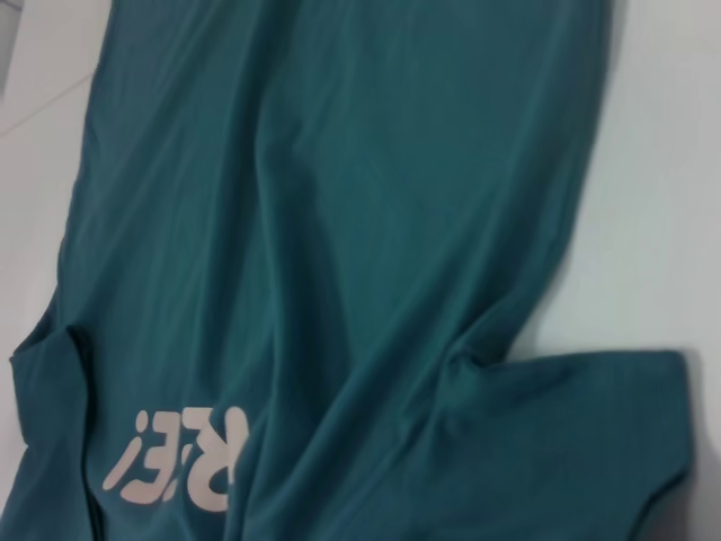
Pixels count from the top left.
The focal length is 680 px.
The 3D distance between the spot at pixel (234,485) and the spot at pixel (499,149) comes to 7 inches.
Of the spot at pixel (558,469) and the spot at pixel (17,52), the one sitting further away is the spot at pixel (17,52).
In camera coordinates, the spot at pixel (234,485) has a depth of 12 inches.
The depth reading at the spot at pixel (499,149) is 11 inches.
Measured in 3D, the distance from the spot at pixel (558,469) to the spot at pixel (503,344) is 2 inches.
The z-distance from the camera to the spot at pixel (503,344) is 10 inches.
